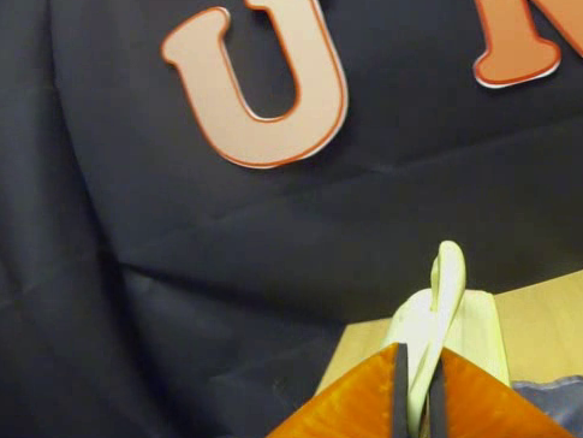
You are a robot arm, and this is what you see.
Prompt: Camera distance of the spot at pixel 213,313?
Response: About 87 cm from the camera.

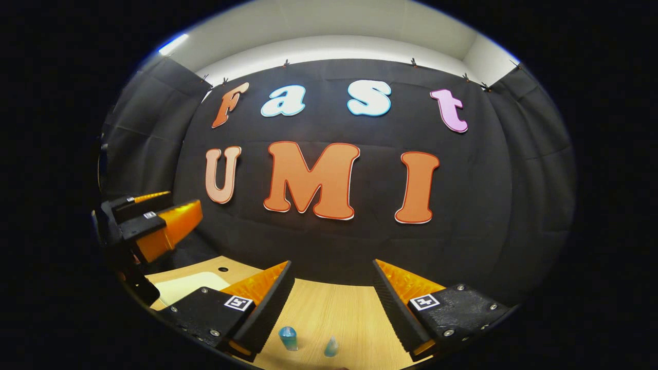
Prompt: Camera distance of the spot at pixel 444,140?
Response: About 54 cm from the camera.

